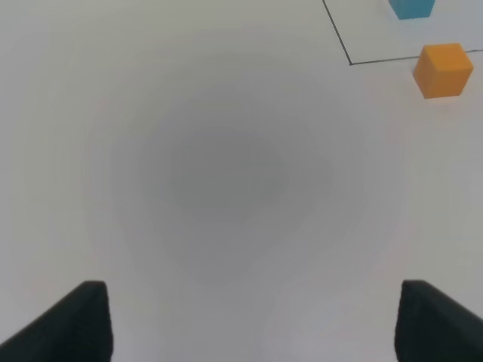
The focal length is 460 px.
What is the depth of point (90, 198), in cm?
42.6
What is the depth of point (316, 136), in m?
0.461
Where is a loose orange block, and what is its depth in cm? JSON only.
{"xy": [443, 70], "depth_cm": 46.7}
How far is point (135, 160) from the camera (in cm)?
45.1
